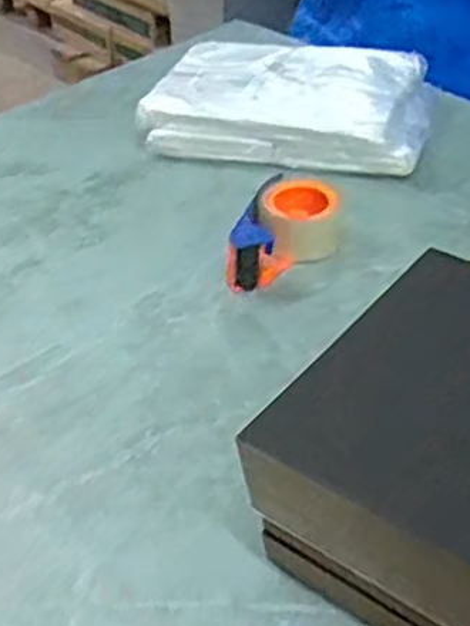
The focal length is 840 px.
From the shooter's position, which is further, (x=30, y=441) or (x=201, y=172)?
(x=201, y=172)

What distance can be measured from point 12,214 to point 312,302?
396mm

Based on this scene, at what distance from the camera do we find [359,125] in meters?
1.006

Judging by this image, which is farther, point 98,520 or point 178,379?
point 178,379

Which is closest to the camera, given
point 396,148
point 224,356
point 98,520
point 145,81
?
point 98,520

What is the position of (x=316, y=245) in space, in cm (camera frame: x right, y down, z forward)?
(8.4, -7.0, 87.3)

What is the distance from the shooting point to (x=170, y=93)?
3.539 feet

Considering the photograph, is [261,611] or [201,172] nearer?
[261,611]

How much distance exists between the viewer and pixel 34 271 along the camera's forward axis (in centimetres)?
92.9

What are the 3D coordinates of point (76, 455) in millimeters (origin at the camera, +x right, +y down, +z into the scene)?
(-134, 121, 706)

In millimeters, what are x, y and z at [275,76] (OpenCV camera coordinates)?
(53, -310, 1098)

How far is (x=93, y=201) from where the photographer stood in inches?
41.35

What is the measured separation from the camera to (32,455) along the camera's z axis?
70.5 centimetres

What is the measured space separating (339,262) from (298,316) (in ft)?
0.288

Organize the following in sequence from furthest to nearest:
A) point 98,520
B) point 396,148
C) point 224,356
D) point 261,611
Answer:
point 396,148, point 224,356, point 98,520, point 261,611

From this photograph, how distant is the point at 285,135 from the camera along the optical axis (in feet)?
3.360

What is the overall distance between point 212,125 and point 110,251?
207mm

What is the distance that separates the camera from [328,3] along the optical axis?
1.835 m

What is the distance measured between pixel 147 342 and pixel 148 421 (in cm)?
11.5

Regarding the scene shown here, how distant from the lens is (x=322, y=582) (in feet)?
1.922

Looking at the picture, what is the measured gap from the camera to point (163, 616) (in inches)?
23.27

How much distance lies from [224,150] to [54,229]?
0.766ft

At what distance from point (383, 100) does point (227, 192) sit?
22.3cm
